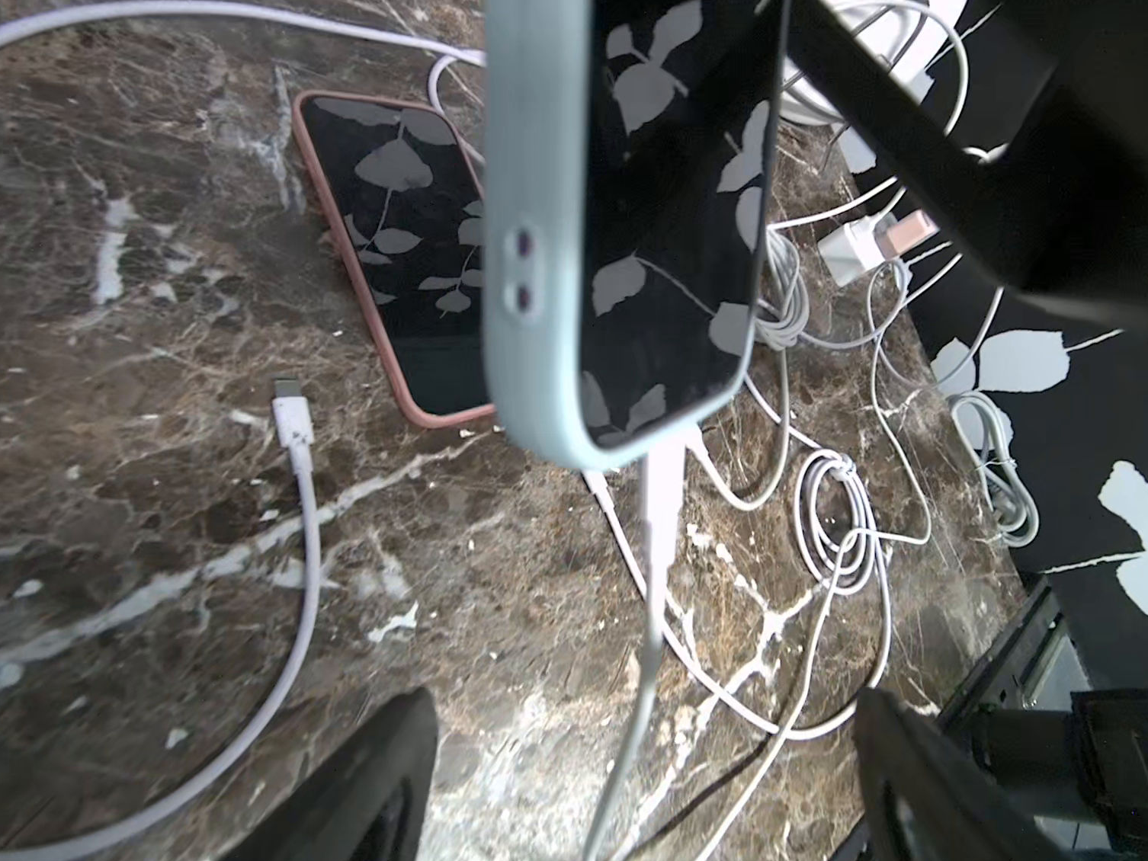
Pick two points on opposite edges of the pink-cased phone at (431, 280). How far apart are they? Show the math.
Real span ≈ 15.9 cm
Edges: (365, 96), (481, 417)
Apparent span = sqrt((481 - 365)^2 + (417 - 96)^2) = 341 px
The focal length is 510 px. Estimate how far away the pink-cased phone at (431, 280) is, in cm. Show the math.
Depth = focal length * real span / apparent span = 510 * 15.9 / 341 = 23.8 cm
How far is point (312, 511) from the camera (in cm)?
17.9
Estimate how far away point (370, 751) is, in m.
0.076
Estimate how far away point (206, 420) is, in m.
0.172
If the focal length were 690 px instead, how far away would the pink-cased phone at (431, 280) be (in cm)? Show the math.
Depth = focal length * real span / apparent span = 690 * 15.9 / 341 = 32.2 cm
